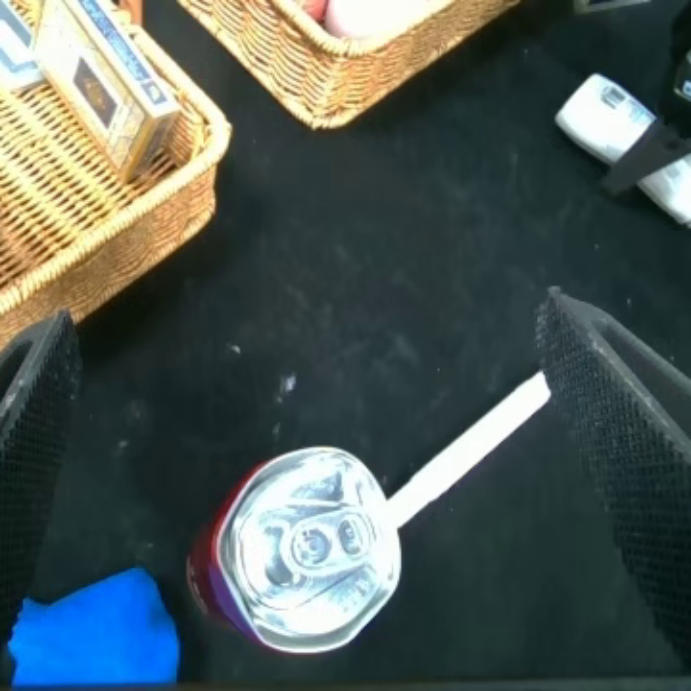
Estimate the can's real width, not how big it looks in the image.
(A) 8.2 cm
(B) 3.1 cm
(C) 13.3 cm
(D) 5.1 cm

(D) 5.1 cm

Find the distance between the can and the camera.
(A) 8.4 cm
(B) 16.9 cm
(C) 34.1 cm

(B) 16.9 cm

